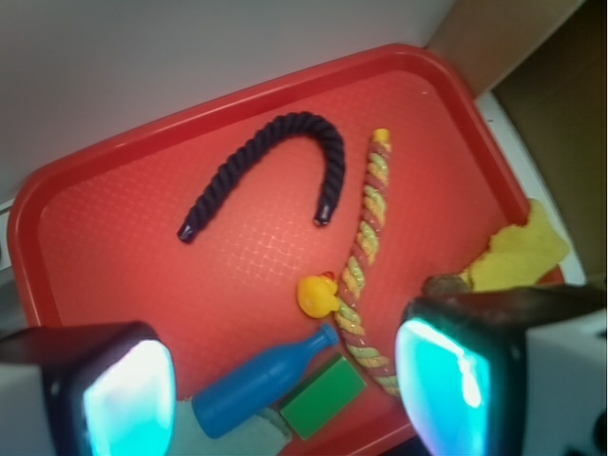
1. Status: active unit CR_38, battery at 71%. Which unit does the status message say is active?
The active unit is CR_38.
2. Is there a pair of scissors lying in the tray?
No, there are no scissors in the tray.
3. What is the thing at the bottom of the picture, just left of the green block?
A blue bottle
4. Give the depth of the red tray seen at (85, 172) relative to the camera. A rough figure will do.
About 247 mm
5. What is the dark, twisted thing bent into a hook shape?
A piece of dark twisted rope
